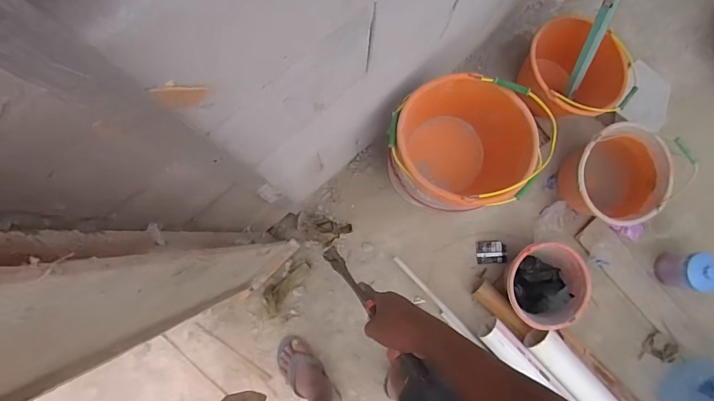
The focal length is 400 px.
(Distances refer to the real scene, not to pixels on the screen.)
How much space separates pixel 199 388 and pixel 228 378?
9.5cm

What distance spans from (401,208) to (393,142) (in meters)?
0.443

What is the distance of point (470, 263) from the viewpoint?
1.277 m

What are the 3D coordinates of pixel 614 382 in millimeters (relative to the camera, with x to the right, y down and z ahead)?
(834, 589, 1203)

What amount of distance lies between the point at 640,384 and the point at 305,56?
4.781 feet

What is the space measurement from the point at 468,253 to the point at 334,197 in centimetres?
47.2

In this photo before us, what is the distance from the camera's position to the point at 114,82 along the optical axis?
0.270m

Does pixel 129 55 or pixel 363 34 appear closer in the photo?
pixel 129 55

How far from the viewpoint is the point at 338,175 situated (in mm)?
1303

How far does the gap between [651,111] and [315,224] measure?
3.788 ft

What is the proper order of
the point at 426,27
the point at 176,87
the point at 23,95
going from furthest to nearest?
the point at 426,27
the point at 176,87
the point at 23,95

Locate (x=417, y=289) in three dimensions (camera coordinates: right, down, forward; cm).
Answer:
(20.2, 28.8, 127.5)

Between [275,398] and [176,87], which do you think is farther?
[275,398]

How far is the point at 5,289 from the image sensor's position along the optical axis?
24.0 cm

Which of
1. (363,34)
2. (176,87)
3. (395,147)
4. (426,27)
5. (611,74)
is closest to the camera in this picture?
(176,87)

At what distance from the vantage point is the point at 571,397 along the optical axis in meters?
1.075

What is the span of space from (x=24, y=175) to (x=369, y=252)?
1.045m

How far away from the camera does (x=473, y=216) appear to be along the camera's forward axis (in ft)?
4.148

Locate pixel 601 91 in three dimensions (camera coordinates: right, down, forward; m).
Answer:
(0.796, -0.353, 1.215)

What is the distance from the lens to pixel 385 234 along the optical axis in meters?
1.295

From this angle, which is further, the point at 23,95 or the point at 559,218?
the point at 559,218

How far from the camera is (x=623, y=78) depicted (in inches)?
45.39

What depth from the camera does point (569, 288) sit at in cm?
112.9
